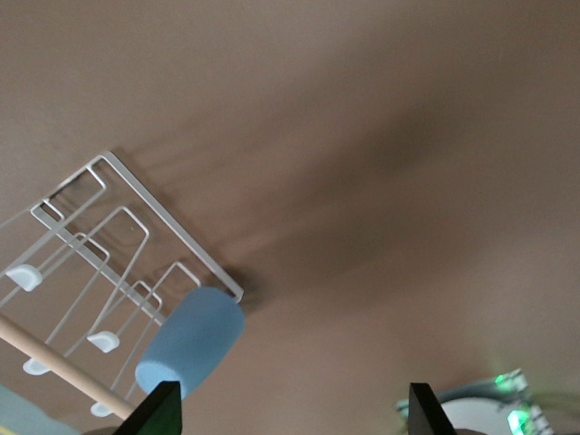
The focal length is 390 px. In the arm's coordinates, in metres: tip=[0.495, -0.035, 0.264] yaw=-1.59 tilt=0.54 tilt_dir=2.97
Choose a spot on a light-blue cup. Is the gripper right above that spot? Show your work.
Light-blue cup: at (186, 333)
Spot straight below the gripper: (332, 150)
Error right in the picture: about -0.140 m
Error up in the picture: about -0.151 m
Picture right, in the arm's axes = (cos(yaw), sin(yaw)) = (cos(-1.59), sin(-1.59)) = (-0.019, -1.000)
Picture up, in the arm's axes = (-sin(yaw), cos(yaw)) = (1.000, -0.019)
Move = error right * picture right + error up * picture up = -0.140 * (-0.019, -1.000) + (-0.151) * (1.000, -0.019) = (-0.148, 0.143) m
New position = tip + move = (0.495, -0.035) + (-0.148, 0.143) = (0.347, 0.108) m
Length of the move = sqrt((-0.148)^2 + 0.143^2) = 0.206 m
Lined up (within 0.02 m)? 0.206 >= 0.02, so no
